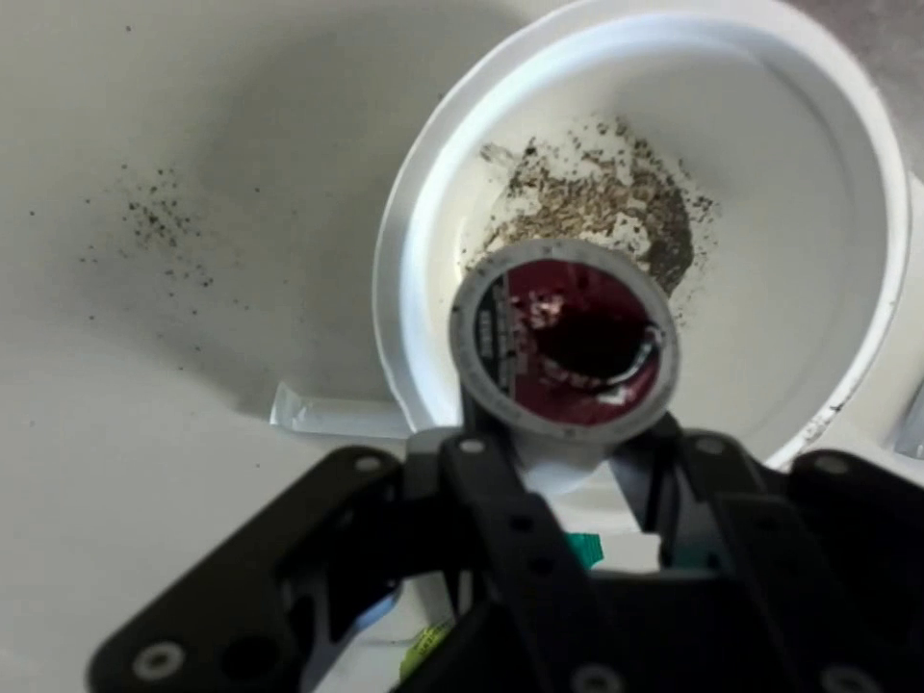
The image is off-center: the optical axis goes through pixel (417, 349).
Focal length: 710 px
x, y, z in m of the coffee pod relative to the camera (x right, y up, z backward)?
0.029, -0.009, -0.141
